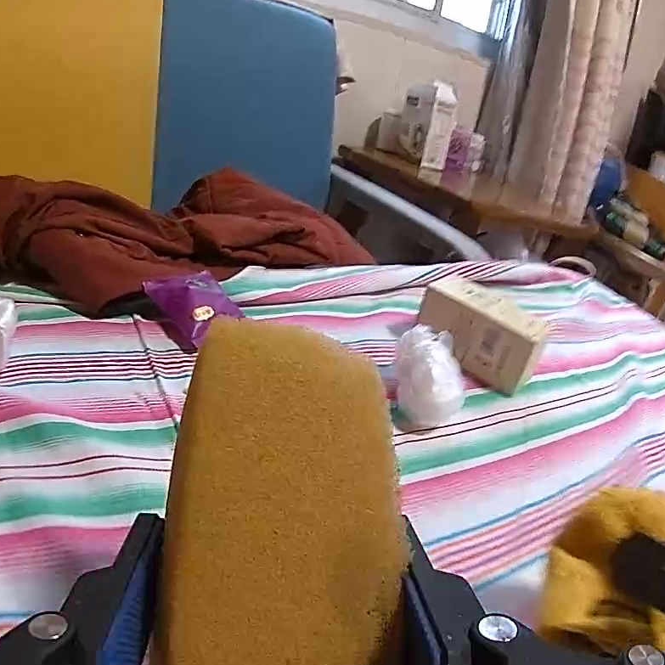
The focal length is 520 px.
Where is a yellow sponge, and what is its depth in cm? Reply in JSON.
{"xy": [284, 563], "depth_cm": 8.8}
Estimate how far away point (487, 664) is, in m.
0.070
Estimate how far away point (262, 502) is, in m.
0.093
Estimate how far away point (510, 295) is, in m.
0.548
